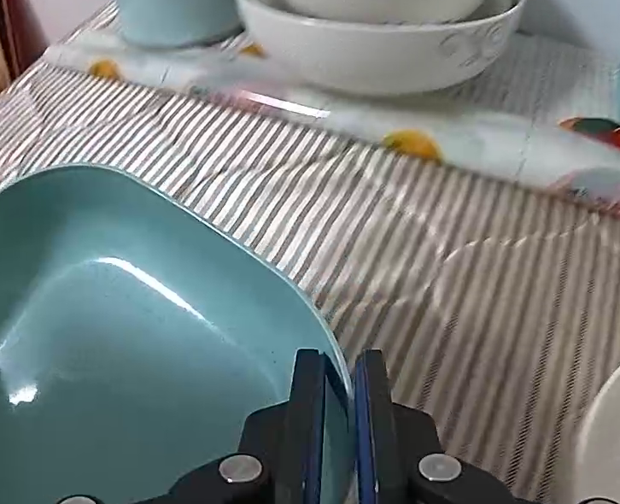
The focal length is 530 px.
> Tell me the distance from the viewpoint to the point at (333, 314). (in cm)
That's 25.2 cm.
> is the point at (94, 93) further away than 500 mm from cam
nope
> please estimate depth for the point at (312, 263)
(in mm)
Somewhere near 270 mm.
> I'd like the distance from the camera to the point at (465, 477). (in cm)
Looks like 7.3 cm.
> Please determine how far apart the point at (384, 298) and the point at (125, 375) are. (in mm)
Close to 144 mm.
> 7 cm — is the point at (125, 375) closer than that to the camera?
nope
